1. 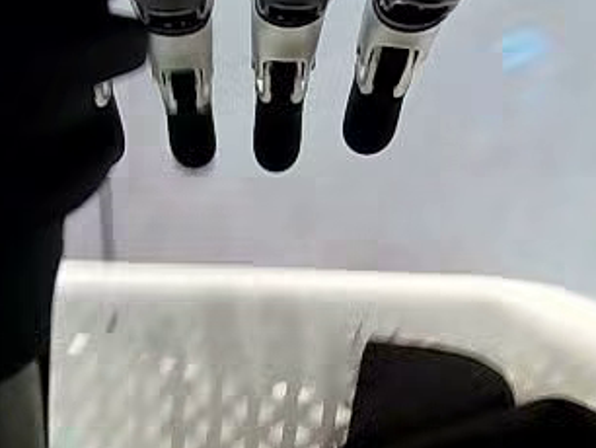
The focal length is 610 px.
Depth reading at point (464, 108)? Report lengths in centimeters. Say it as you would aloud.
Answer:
Forty-four centimetres
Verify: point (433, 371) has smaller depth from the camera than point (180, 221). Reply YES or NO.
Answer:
YES
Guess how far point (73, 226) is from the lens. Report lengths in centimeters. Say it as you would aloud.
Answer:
Fifty-two centimetres
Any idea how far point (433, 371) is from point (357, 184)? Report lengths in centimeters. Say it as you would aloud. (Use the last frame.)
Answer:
Twenty-two centimetres
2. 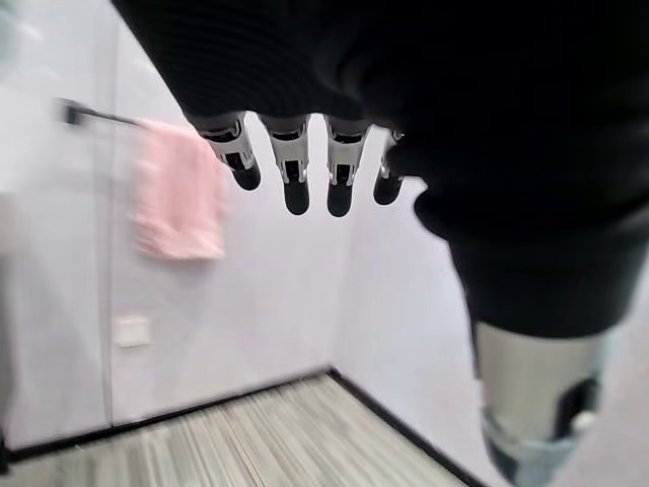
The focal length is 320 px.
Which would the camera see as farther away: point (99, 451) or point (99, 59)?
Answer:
Point (99, 451)
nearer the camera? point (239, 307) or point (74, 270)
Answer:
Point (74, 270)
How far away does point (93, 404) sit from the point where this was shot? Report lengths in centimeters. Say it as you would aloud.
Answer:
Seventy-eight centimetres
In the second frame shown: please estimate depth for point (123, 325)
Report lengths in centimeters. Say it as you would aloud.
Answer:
Seventy-eight centimetres
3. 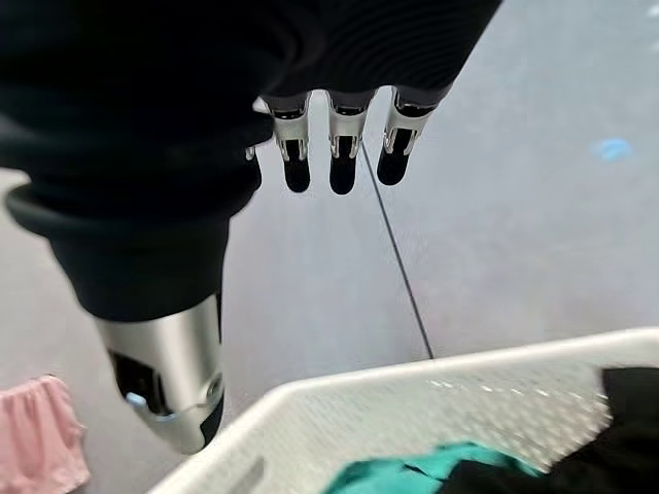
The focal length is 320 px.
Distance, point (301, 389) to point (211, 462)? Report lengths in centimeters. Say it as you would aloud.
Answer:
Thirteen centimetres
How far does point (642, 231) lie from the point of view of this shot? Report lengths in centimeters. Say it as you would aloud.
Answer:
Forty centimetres
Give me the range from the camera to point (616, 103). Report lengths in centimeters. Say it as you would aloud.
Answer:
Forty centimetres
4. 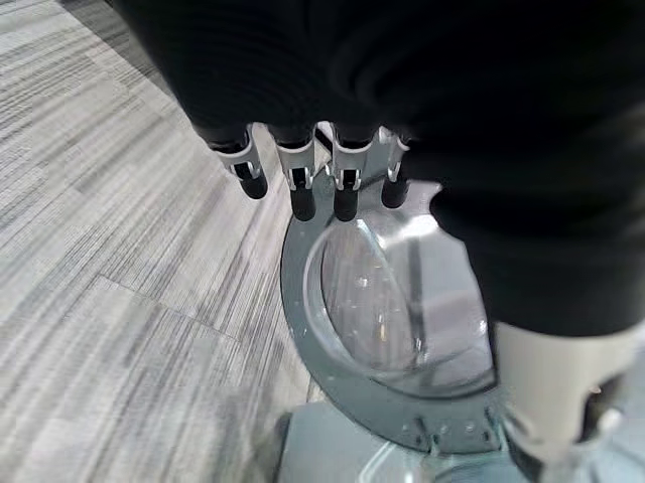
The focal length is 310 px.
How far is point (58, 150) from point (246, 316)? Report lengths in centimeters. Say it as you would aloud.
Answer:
Forty-four centimetres
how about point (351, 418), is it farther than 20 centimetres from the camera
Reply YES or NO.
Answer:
YES
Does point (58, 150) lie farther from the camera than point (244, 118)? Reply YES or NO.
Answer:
YES
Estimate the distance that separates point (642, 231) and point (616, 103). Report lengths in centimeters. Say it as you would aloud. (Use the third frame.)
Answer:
Sixteen centimetres
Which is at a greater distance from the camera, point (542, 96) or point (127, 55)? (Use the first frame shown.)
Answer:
Point (542, 96)
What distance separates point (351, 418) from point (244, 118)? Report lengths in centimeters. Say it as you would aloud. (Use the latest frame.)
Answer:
Forty-five centimetres
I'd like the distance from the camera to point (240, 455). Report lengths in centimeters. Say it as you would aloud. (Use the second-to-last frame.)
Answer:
Twenty-six centimetres
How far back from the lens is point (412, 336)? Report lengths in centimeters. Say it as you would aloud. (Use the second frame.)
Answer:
Ninety-four centimetres
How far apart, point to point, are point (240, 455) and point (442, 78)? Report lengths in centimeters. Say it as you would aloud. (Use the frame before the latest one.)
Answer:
Twenty-eight centimetres
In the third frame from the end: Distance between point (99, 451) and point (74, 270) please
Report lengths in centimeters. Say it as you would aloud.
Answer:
Fifty centimetres
